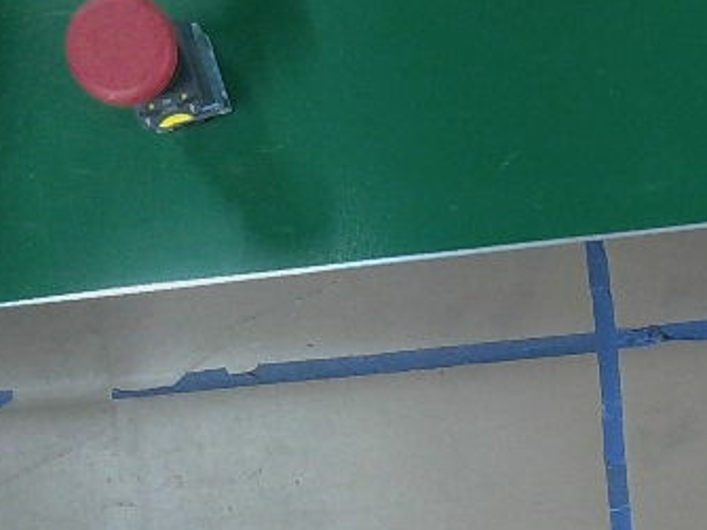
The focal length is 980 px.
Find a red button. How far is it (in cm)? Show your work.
Position in the image: (119, 36)
Endpoints: (66, 47), (176, 47)
Size in pixels = 176 - 66 = 110 px
Actual size ≈ 4.1 cm
Depth = focal length * actual size / size in pixels = 980 * 4.1 / 110 = 36.5 cm
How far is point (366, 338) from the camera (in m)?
0.489
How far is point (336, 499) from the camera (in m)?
0.498
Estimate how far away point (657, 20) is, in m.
0.400
